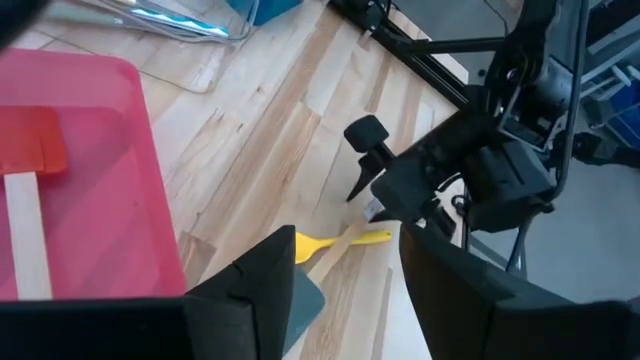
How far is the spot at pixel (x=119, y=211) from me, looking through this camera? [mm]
Approximately 311 mm.
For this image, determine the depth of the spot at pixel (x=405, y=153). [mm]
Its depth is about 374 mm.
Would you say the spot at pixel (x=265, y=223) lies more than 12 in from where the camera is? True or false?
true
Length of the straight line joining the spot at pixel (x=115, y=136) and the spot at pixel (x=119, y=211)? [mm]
83 mm or so.
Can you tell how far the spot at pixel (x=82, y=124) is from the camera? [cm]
Estimated at 32.5 cm.
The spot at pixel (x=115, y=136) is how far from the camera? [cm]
Roughly 33.7 cm.
